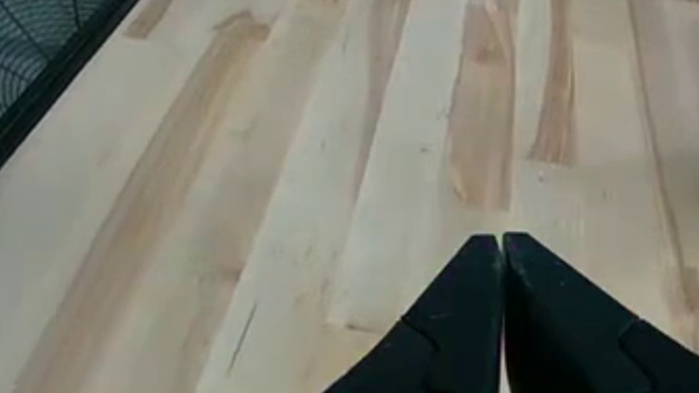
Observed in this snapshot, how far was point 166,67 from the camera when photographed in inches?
17.68

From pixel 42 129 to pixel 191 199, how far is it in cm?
10.0

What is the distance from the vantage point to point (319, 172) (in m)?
0.40

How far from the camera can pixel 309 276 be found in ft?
1.14

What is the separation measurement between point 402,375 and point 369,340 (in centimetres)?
26.7

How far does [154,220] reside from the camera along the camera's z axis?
0.37 metres

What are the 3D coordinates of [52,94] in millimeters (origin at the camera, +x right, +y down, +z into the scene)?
(-173, -61, 424)

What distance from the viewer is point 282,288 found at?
34.2 centimetres

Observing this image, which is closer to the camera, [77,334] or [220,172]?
[77,334]

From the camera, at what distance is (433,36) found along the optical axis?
497 mm

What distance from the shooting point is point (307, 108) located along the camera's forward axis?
0.43 metres

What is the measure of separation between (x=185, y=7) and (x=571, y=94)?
0.929 feet

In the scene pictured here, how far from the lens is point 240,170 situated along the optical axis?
0.39 meters

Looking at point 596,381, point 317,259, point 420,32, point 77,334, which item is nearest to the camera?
point 596,381

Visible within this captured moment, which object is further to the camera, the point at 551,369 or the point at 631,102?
the point at 631,102

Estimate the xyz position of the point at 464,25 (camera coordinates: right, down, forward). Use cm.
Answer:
(8.9, -13.2, 50.9)

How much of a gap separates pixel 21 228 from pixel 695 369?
1.160 ft

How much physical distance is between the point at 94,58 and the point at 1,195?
0.384 ft

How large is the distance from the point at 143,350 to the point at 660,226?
28.7cm

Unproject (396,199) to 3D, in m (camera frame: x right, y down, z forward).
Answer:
(0.028, 0.001, 0.386)

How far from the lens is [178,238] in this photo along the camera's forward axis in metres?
0.36

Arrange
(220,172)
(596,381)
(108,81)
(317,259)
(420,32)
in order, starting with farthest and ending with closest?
(420,32)
(108,81)
(220,172)
(317,259)
(596,381)

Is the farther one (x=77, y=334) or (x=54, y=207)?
(x=54, y=207)
